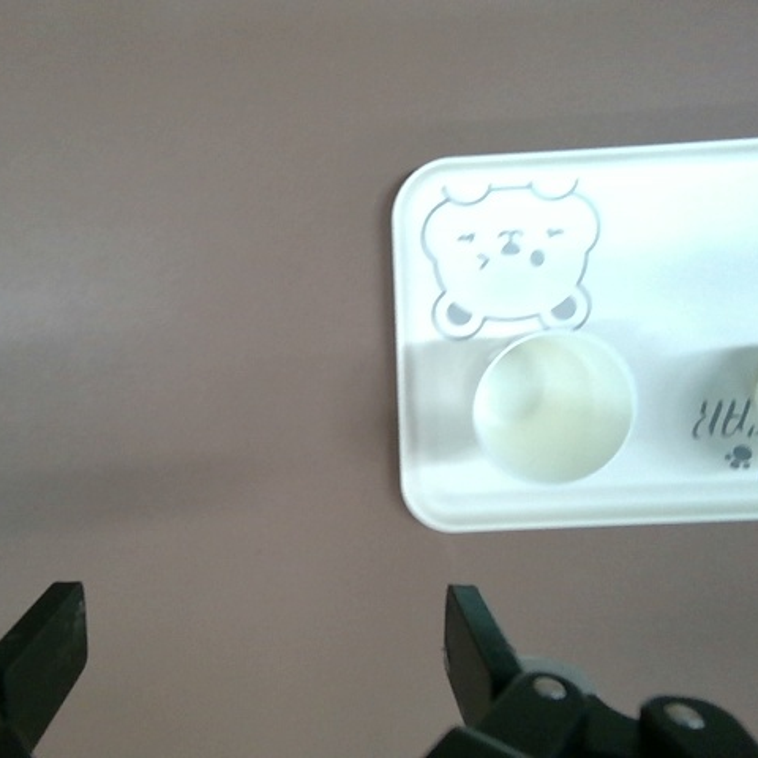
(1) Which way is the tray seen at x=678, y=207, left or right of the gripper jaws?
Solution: right
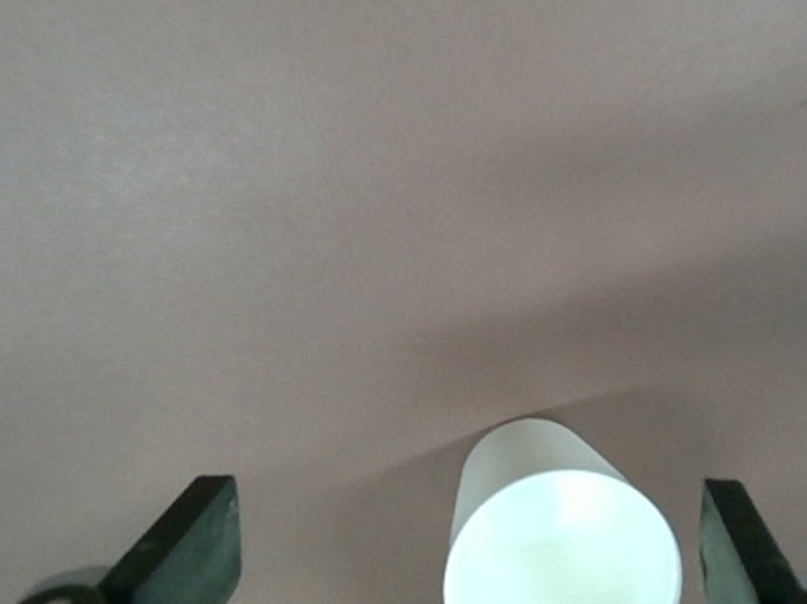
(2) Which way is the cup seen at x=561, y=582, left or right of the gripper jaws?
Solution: right
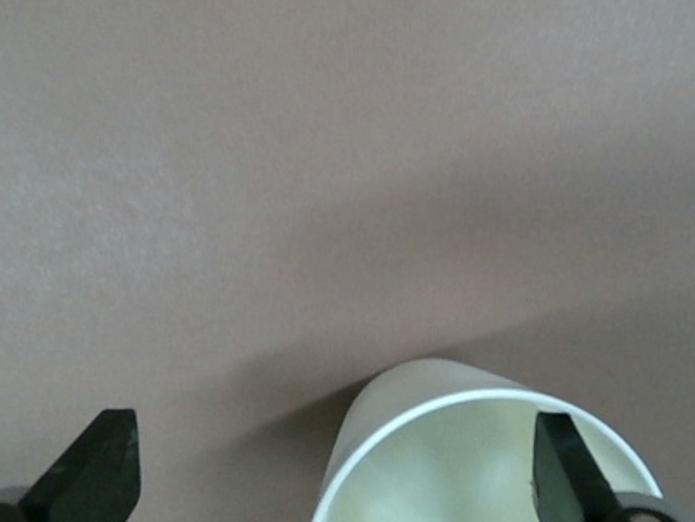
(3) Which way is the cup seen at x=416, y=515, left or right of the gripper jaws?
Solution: right
